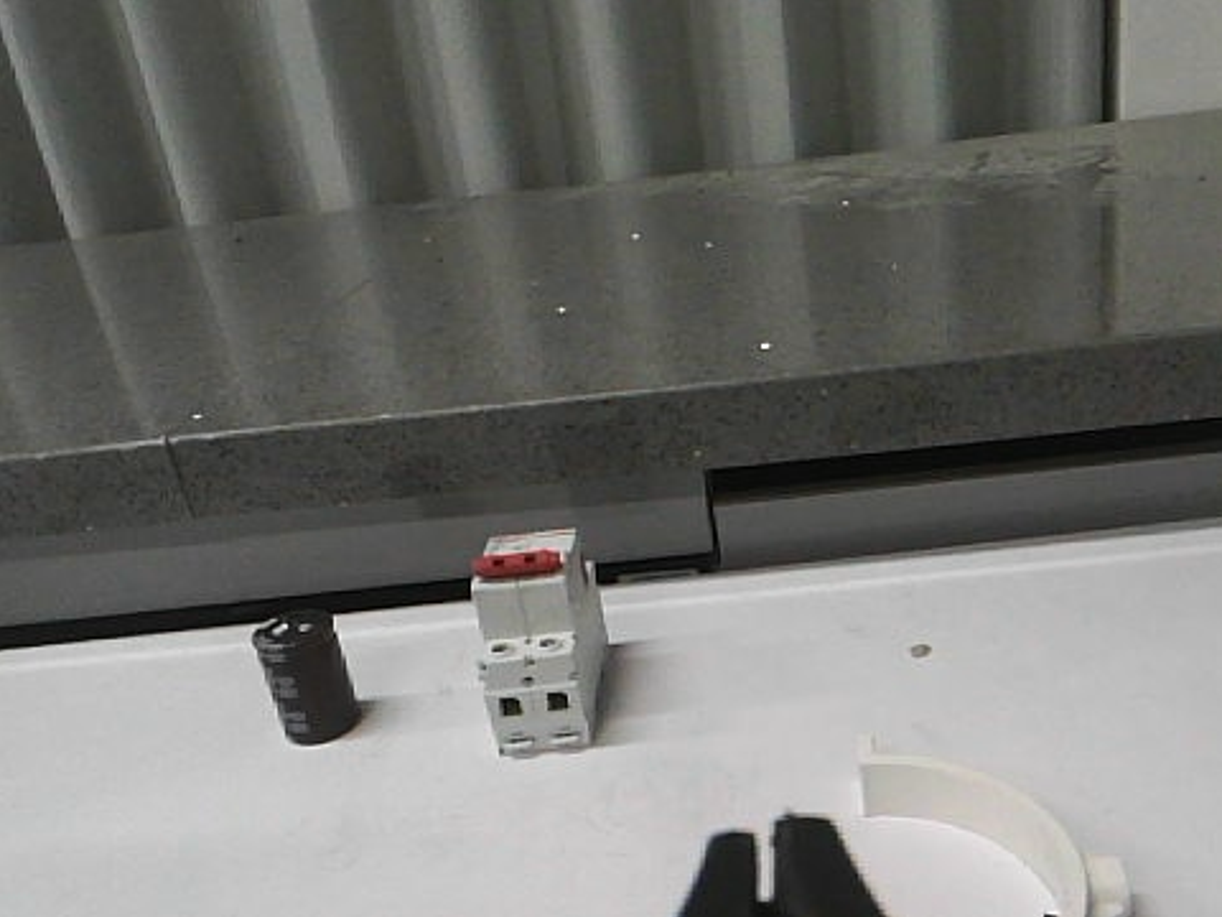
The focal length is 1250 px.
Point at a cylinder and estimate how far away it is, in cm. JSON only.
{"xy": [296, 645], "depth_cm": 48.4}
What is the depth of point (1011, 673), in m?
0.491
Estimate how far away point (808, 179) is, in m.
0.973
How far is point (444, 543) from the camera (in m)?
0.591
